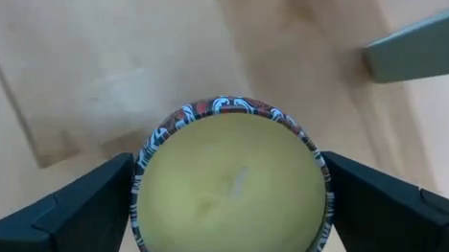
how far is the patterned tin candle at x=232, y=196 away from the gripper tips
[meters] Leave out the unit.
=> 0.014
